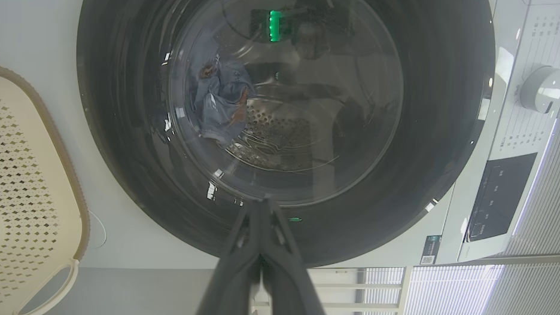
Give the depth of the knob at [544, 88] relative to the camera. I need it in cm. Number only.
36.3
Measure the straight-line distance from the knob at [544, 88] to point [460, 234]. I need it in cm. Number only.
24.4
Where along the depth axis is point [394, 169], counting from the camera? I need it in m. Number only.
0.395
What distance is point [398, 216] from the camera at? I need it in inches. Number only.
15.9
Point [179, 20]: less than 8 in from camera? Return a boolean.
false
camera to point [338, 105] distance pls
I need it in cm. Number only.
40.1
